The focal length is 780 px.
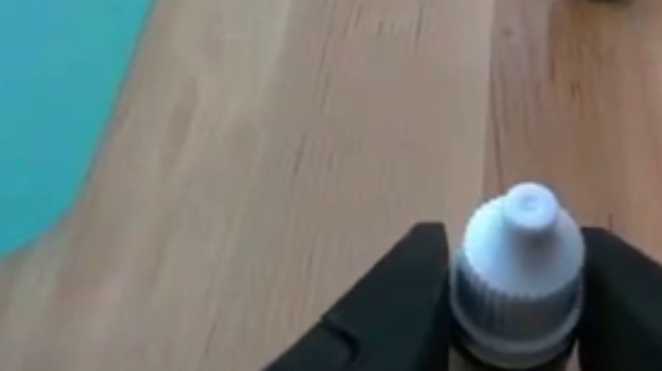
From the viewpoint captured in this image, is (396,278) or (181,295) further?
(181,295)

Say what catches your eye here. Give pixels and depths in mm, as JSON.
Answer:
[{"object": "white cap", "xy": [519, 276], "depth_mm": 89}]

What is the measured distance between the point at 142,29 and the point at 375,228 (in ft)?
0.233

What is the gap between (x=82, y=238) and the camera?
0.146 m

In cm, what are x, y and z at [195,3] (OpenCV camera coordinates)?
(-2.9, -4.1, 17.7)

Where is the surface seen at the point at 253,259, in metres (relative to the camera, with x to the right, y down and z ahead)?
(-0.013, 0.013, 0.141)

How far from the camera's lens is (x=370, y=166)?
0.490 feet

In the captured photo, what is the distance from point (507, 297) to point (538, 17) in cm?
9.6

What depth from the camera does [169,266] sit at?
14.1 centimetres

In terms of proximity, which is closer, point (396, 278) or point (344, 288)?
point (396, 278)

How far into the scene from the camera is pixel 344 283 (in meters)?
0.136

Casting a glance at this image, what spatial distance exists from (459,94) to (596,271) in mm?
73

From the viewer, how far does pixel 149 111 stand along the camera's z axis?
161 millimetres

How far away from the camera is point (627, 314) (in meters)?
0.080

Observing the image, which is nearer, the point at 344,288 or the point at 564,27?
the point at 344,288

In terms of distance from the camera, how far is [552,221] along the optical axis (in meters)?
0.087

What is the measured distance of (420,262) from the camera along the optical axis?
0.092 metres

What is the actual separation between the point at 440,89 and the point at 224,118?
44 mm
